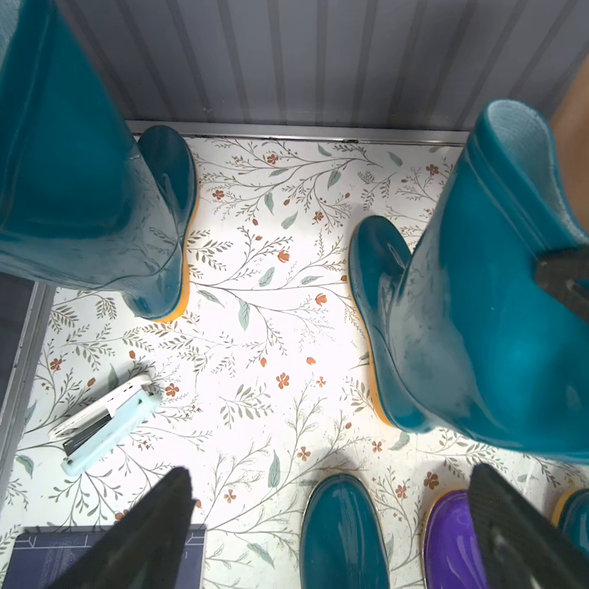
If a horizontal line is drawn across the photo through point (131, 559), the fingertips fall above it.
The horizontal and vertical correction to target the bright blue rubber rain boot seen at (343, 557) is 1.4 cm to the right and 24.8 cm down.
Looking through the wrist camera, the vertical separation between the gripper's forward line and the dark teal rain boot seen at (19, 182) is 5.9 cm up.
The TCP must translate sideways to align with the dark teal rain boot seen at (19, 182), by 15.8 cm to the left.
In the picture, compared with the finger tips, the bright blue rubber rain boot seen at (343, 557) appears lower.
